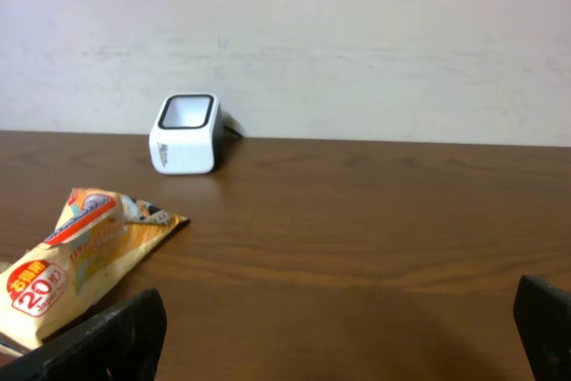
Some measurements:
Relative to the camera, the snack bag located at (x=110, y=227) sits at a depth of 30.6 cm.
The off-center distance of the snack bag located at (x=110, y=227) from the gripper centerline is 20.1 cm left.
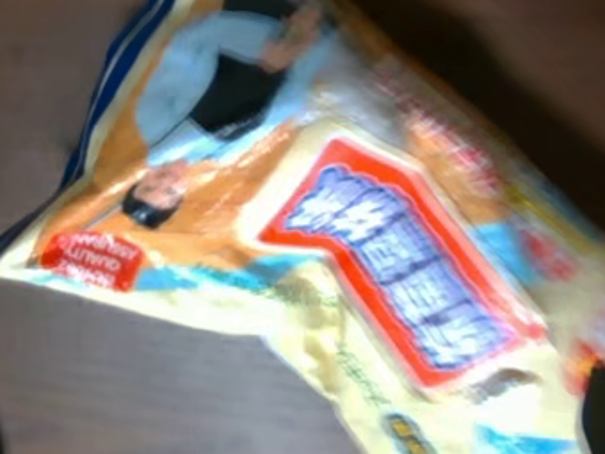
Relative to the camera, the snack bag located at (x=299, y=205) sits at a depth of 16.1 cm.
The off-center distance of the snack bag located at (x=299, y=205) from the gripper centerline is 0.7 cm right.
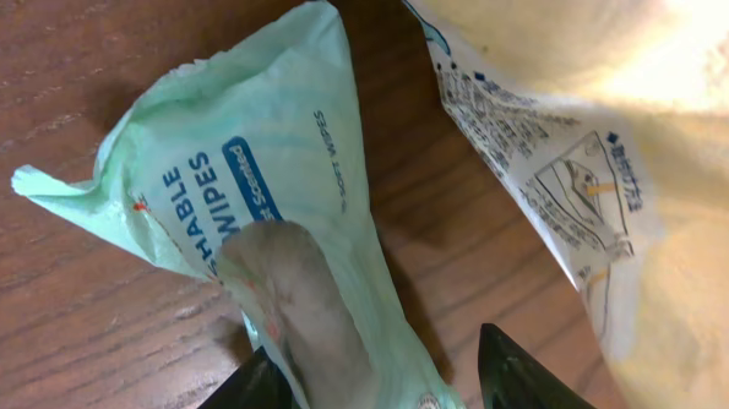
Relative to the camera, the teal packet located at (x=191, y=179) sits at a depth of 8.3 cm.
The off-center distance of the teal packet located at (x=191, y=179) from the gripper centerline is 3.8 cm left.
